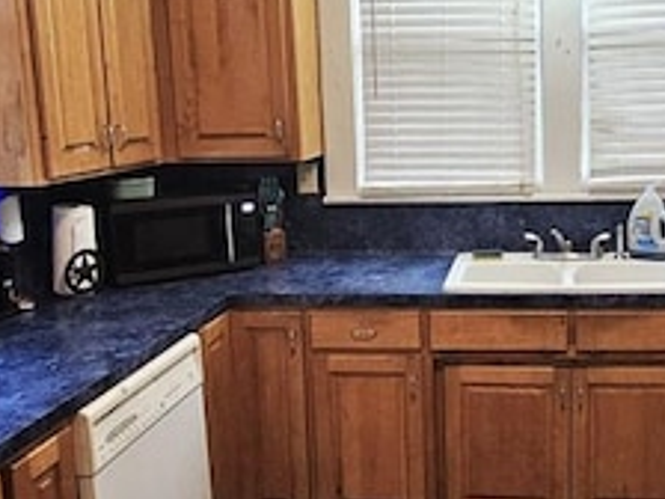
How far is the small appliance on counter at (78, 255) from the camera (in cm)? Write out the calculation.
Edge pixels: (74, 203), (76, 295)
True size: about 29.1 cm
Apparent size = sqrt((76 - 74)^2 + (295 - 203)^2) = 92 px
Focal length: about 830 px
Depth = focal length * true size / apparent size = 830 * 29.1 / 92 = 262.5 cm
